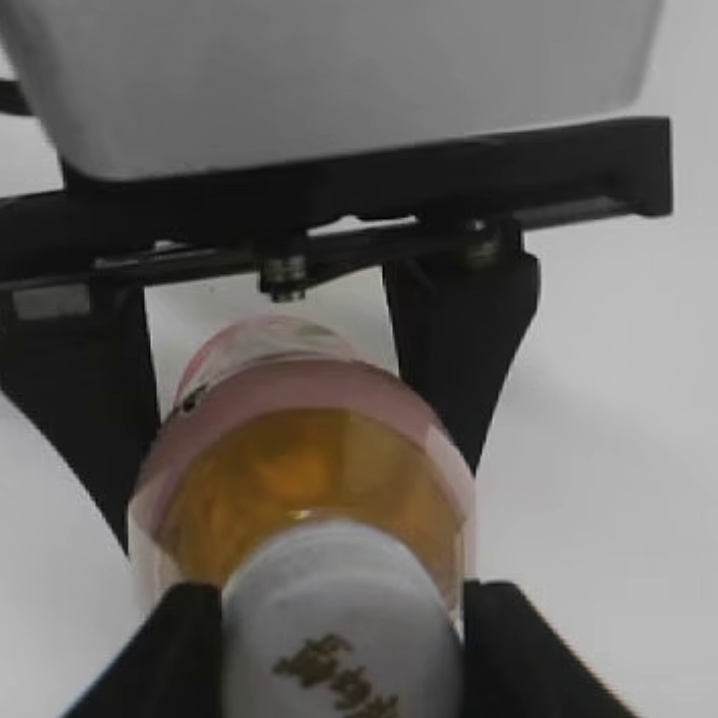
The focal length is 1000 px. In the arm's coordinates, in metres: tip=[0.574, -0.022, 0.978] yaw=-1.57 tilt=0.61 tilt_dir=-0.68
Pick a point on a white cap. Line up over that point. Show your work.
White cap: at (340, 686)
Where the gripper would land: (345, 660)
Gap right in the image ≈ -0.001 m
Gap up in the image ≈ -0.003 m
Image right, in the arm's axes = (cos(yaw), sin(yaw)) = (cos(-1.57), sin(-1.57)) = (0.001, -1.000)
Image up, in the arm's axes = (-sin(yaw), cos(yaw)) = (1.000, 0.001)
Move = gap right * image right + gap up * image up = -0.001 * (0.001, -1.000) + (-0.003) * (1.000, 0.001) = (-0.003, 0.001) m
Goal = tip + move = (0.574, -0.022) + (-0.003, 0.001) = (0.571, -0.021) m
Distance to move = sqrt((-0.003)^2 + 0.001^2) = 0.003 m
Lined up before the move (within 0.02 m)? 0.003 < 0.02, so yes
